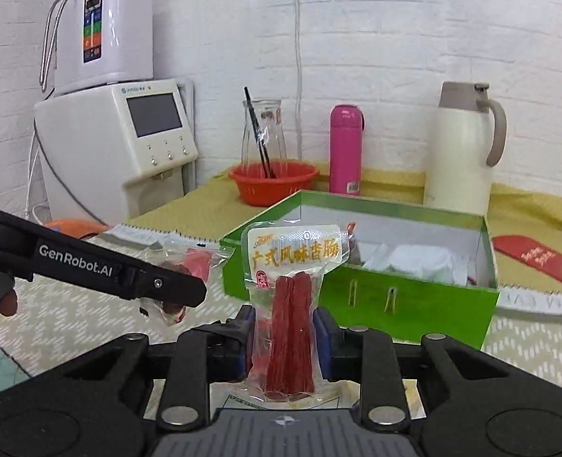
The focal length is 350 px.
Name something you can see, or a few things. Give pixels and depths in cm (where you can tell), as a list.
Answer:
- white water dispenser [114, 151]
- red envelope [549, 264]: 41.1 cm
- sausage packet [292, 298]
- green box [403, 302]: 29.0 cm

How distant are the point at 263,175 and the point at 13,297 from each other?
596 mm

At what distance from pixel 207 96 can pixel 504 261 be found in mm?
753

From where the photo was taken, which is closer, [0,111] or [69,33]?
[69,33]

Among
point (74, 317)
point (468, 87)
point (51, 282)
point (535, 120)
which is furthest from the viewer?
point (535, 120)

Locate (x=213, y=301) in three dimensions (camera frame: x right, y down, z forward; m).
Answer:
(-0.074, 0.080, 0.377)

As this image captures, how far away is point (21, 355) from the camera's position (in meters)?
0.269

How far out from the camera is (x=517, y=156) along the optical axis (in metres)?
0.592

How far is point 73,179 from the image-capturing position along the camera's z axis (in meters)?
0.808

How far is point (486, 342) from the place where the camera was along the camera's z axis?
28.6cm

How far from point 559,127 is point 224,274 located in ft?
2.265

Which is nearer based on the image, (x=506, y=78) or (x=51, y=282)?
(x=51, y=282)

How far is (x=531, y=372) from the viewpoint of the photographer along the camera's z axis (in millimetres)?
237

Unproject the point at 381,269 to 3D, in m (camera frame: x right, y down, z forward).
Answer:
(0.095, 0.038, 0.322)

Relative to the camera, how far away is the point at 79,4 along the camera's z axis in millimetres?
643

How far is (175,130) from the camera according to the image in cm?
81.4

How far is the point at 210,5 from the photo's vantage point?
748 mm

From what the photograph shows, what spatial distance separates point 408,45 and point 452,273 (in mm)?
533
